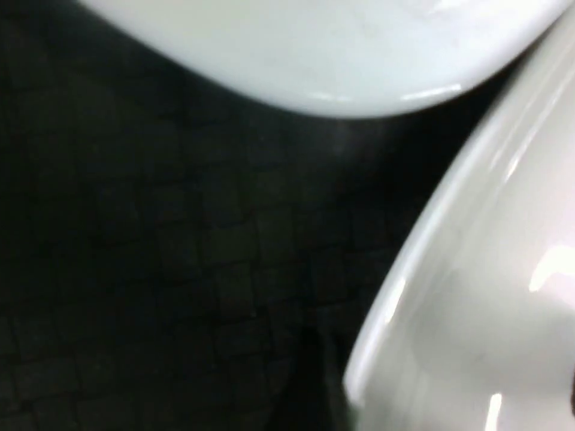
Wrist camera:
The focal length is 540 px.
* **the tray at (106, 239) z-depth:** 10.9 cm
* **the surface at (407, 324) z distance from camera:** 10.8 cm
* **distance from camera to the surface at (226, 189):** 11.2 cm
